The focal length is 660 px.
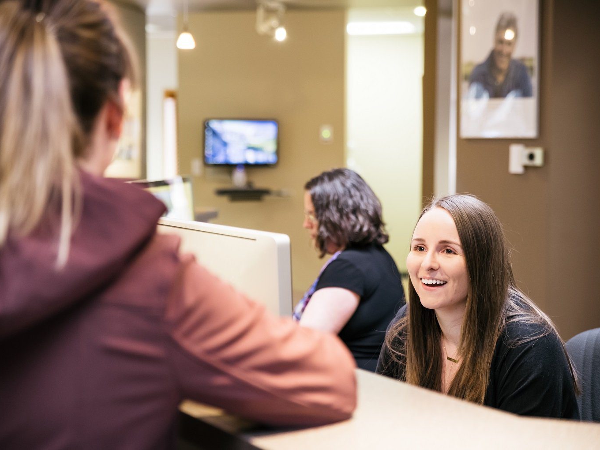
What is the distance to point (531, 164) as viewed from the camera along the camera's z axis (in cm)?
342

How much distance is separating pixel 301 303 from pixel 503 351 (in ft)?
3.42

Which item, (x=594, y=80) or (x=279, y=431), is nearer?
(x=279, y=431)

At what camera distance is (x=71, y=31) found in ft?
2.15

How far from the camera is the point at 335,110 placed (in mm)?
6340

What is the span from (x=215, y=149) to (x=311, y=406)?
5.90m

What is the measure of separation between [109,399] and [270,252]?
51 cm

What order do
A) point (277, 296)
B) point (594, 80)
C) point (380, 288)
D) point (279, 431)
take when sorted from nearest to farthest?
point (279, 431), point (277, 296), point (380, 288), point (594, 80)

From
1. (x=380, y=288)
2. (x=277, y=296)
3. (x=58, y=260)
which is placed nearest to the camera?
(x=58, y=260)

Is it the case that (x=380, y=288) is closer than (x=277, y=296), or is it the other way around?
(x=277, y=296)

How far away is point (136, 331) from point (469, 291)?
1.10 m

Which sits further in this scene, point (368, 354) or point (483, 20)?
point (483, 20)

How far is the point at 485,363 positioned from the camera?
1.51m

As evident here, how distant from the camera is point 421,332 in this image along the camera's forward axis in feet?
5.45

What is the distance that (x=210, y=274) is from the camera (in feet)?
2.23

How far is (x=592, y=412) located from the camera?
5.17ft

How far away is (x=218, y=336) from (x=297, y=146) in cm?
587

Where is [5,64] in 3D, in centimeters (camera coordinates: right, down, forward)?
(-28, -15, 63)

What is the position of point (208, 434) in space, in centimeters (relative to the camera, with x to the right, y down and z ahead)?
(-11, 25, 79)

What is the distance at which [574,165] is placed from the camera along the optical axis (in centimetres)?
341

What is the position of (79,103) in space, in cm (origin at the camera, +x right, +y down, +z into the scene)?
(-22, -12, 66)

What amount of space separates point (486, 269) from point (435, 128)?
10.2 feet

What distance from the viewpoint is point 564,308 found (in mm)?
3482
